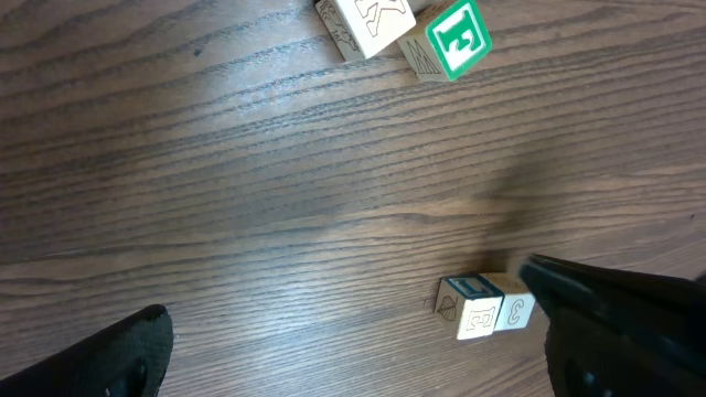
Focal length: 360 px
Is the pale wooden letter cube at (469, 299) closer to the image's right edge than to its left edge? Format: JSON
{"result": "yes"}
From the wrist camera's view, on which side of the gripper, left or right, could another object sit while sharing the pale wooden letter cube at (469, 299)'s side? Format: JSON
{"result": "right"}
